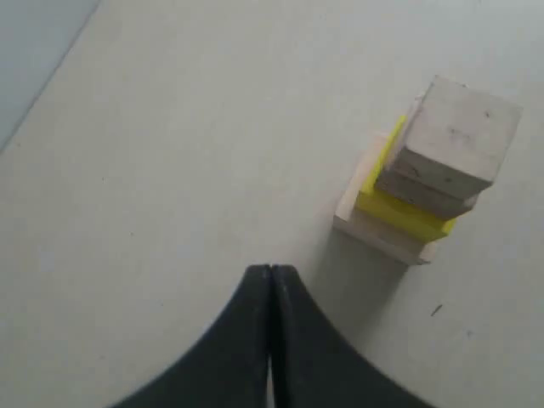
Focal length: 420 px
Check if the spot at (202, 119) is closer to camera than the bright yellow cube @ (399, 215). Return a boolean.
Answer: false
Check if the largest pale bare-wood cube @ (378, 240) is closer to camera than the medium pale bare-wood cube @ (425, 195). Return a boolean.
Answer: false
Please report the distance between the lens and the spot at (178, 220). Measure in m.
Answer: 0.427m
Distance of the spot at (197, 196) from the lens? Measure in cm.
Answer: 43.0cm
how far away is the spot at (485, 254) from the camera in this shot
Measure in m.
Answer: 0.385m
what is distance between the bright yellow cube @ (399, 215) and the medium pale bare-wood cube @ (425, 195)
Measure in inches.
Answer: 1.8in
